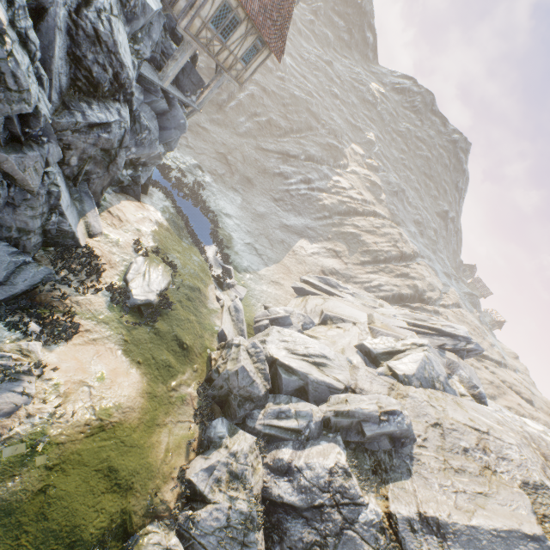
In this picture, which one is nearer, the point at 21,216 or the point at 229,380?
the point at 21,216

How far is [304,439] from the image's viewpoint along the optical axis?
13.3m

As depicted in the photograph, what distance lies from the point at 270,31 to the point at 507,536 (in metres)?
26.6

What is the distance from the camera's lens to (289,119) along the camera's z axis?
4631cm

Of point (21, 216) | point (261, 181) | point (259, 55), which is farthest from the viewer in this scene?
point (261, 181)

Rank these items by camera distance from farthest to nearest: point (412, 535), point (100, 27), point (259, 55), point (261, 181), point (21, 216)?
1. point (261, 181)
2. point (259, 55)
3. point (412, 535)
4. point (100, 27)
5. point (21, 216)

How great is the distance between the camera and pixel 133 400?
9.88 metres

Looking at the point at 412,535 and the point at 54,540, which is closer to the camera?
the point at 54,540

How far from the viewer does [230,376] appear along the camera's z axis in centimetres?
1341

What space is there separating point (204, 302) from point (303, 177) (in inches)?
1185

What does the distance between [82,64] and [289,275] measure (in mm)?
23066

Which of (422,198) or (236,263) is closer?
(236,263)

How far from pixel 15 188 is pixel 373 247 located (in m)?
41.1

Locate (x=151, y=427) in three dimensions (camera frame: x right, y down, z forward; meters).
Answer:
(-4.56, 5.64, 10.17)

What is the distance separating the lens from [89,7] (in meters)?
8.29

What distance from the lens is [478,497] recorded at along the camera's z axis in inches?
440

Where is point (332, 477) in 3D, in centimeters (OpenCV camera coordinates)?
(240, 849, 1154)

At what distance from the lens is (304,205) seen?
3903cm

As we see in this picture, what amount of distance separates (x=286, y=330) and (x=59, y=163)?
1505 centimetres

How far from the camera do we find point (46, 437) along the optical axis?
7062mm

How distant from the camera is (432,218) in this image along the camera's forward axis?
78.4 metres

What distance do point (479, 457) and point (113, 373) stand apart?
1662cm

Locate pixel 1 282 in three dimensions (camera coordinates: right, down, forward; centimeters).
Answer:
(-789, 21, 793)
